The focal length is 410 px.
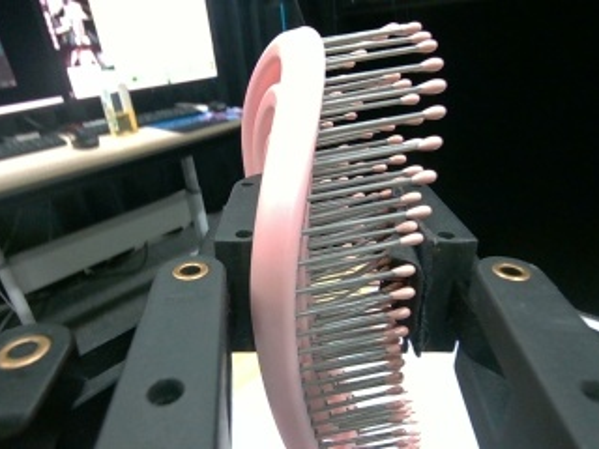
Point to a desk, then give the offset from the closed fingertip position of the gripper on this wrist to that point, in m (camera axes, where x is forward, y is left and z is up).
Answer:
[45, 159], offset (0.964, 0.684, 0.174)

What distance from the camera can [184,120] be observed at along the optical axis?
1395 mm

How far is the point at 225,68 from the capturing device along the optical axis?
84.64 inches

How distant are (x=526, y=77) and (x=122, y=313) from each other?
1.59m

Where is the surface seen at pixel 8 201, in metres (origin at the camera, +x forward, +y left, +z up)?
(0.847, 0.609, 0.049)

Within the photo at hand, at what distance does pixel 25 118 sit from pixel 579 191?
5.026 ft

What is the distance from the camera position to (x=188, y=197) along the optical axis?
1744mm

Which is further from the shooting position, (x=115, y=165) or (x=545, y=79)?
(x=115, y=165)

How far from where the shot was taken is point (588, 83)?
0.74 meters

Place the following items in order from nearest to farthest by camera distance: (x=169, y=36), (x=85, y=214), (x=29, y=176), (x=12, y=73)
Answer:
(x=29, y=176)
(x=12, y=73)
(x=169, y=36)
(x=85, y=214)

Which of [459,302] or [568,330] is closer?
[568,330]

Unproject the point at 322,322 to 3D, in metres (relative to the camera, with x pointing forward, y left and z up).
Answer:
(0.095, -0.005, -0.023)

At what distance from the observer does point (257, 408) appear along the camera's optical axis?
398 millimetres

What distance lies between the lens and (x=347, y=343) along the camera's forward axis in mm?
94

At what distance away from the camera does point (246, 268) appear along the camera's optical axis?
0.09 m

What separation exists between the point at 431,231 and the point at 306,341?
0.04 m

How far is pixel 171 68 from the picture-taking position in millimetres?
1540
